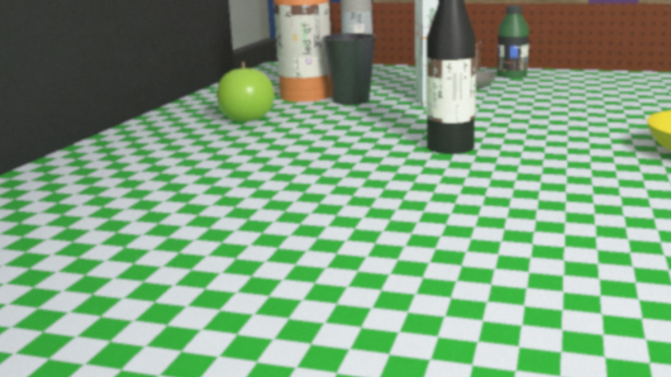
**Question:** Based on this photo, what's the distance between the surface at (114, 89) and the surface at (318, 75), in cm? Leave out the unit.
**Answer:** 33.4

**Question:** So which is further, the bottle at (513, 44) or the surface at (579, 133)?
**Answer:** bottle at (513, 44)

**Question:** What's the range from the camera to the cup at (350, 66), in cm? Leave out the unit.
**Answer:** 107.0

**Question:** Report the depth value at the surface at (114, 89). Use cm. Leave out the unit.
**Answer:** 115.7

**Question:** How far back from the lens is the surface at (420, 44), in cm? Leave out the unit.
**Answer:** 105.0

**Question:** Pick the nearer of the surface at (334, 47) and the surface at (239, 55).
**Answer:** surface at (334, 47)

